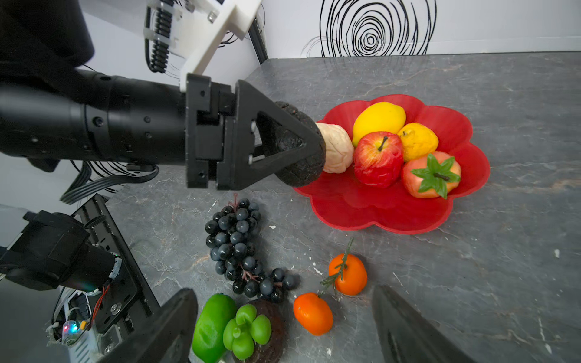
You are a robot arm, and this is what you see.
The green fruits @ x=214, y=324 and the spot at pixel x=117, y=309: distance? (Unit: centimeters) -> The distance is about 20.4 cm.
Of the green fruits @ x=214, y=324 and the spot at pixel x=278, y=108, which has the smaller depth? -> The spot at pixel x=278, y=108, it seems.
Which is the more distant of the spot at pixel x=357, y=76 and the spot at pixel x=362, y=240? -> The farther one is the spot at pixel x=357, y=76.
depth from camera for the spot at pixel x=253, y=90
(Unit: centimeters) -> That's 13.0 cm.
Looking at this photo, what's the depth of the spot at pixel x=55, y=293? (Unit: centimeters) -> 39.7 cm or so.
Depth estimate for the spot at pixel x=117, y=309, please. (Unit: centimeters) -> The depth is 31.5 cm.
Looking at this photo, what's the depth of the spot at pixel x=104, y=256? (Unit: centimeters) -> The spot at pixel x=104, y=256 sits about 35.3 cm away.
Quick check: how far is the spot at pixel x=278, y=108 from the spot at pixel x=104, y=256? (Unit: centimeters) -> My estimate is 41.0 cm.
